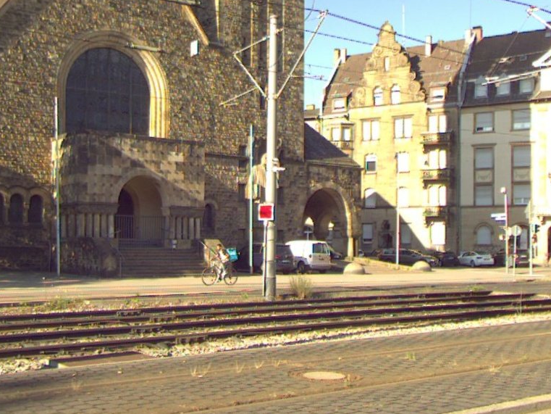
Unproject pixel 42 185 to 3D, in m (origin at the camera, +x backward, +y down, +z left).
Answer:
(-36.25, -1.05, 12.24)

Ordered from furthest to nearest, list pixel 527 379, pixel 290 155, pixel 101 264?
pixel 290 155 → pixel 101 264 → pixel 527 379

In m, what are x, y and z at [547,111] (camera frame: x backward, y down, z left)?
(-71.86, -8.73, -25.73)

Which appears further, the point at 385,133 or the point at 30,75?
the point at 385,133

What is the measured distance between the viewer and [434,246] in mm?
75648

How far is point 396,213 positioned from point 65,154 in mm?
48583

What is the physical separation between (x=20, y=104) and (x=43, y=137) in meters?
1.94

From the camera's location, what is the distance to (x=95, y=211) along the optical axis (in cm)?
3456

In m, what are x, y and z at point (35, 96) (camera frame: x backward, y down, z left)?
(-36.23, -5.55, 12.56)

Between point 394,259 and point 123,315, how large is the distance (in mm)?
39156

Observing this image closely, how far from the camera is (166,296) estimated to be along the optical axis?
18588 mm

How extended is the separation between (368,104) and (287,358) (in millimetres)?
72390

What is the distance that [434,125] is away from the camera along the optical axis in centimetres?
7633

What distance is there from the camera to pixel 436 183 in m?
76.1

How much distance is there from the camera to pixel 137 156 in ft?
118

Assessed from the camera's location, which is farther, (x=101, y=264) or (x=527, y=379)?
(x=101, y=264)

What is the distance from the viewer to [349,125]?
8016 centimetres

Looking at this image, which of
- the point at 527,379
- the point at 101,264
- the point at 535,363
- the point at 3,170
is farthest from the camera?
the point at 3,170

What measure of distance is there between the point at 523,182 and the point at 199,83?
41409mm

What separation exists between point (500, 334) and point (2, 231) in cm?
2905

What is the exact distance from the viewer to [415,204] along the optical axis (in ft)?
252

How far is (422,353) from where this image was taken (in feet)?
31.0
